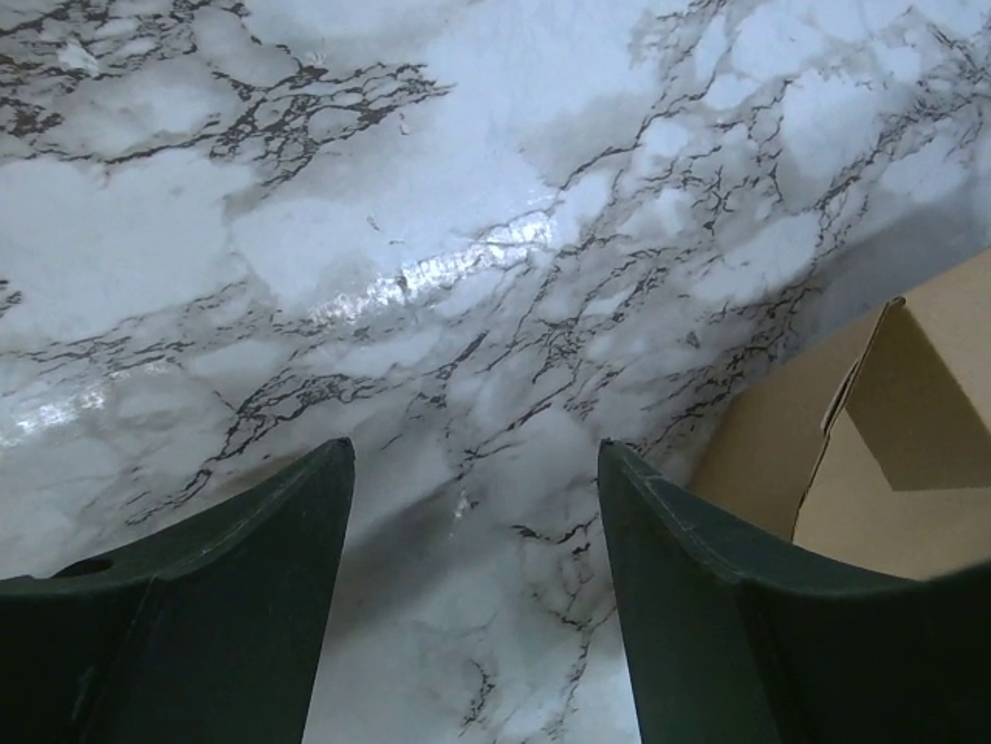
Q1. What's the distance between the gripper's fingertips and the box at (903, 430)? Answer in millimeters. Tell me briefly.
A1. I'd put it at 113mm.

